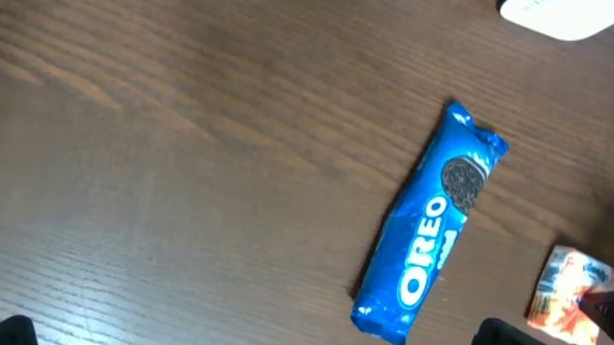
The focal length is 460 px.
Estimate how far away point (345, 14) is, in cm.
37.7
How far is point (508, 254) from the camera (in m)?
0.396
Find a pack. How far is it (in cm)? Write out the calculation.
Pixel: (569, 296)
Edges: (558, 338), (585, 254)
Span in pixels = sqrt((585 - 558)^2 + (338 - 254)^2) = 88 px
Physical span ≈ 7.5 cm
Distance from the camera = focal length * physical span / span in pixels = 460 * 7.5 / 88 = 39.2 cm
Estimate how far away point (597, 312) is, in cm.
36.4
